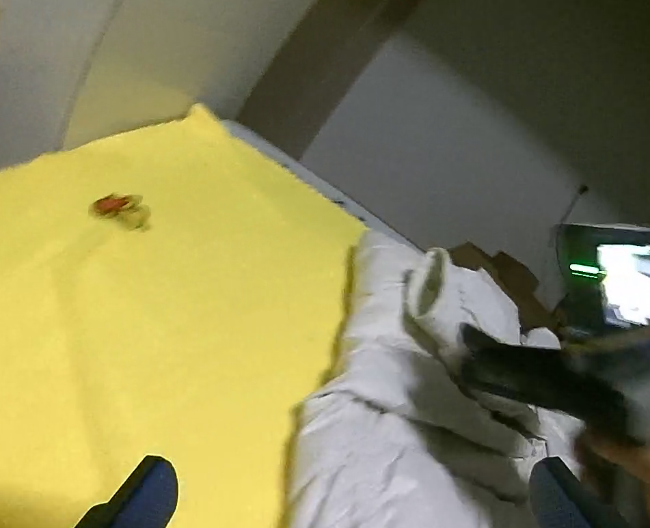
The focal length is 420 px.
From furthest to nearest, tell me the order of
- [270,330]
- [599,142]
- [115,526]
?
[599,142]
[270,330]
[115,526]

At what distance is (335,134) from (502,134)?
763 millimetres

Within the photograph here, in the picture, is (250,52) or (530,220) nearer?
(250,52)

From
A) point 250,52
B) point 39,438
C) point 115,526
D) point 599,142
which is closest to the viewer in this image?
point 115,526

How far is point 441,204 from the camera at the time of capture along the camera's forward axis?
1921mm

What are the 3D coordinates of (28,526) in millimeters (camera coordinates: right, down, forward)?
(-159, 124, 145)

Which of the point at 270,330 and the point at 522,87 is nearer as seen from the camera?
the point at 270,330

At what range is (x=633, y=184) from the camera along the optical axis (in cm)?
162.5

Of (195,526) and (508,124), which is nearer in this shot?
(195,526)

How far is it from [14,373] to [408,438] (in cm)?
29.2

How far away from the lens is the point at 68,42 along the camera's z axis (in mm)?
384

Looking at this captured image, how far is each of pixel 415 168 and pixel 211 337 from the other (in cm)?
171.6

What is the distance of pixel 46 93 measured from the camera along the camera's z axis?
413 mm

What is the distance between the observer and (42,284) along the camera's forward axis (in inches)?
10.68

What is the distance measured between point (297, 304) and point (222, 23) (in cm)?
40.8

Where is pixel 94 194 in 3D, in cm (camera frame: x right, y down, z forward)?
(-24.3, -8.3, 39.7)

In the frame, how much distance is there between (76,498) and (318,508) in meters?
0.146

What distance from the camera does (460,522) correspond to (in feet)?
0.834

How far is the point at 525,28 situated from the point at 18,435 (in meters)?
2.079

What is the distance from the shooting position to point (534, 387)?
0.770 ft

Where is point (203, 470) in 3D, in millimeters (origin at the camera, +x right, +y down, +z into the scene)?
(-80, 128, 237)

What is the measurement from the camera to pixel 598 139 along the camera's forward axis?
161.2 centimetres

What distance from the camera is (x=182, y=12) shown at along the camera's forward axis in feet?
1.369
